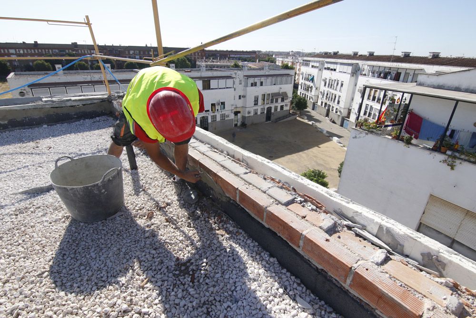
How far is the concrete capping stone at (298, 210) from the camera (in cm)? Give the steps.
Edges: (290, 204), (307, 215)
Real size: about 19.5 cm
Apparent size = sqrt((307 - 290)^2 + (215 - 204)^2) = 20 px
Focal length: about 240 px
Distance from the camera = focal length * real size / apparent size = 240 * 19.5 / 20 = 234.0 cm
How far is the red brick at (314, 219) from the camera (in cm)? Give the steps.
Edges: (307, 214), (321, 222)
Real size: about 15.0 cm
Apparent size = sqrt((321 - 307)^2 + (222 - 214)^2) = 16 px
Distance from the camera = focal length * real size / apparent size = 240 * 15.0 / 16 = 225.0 cm
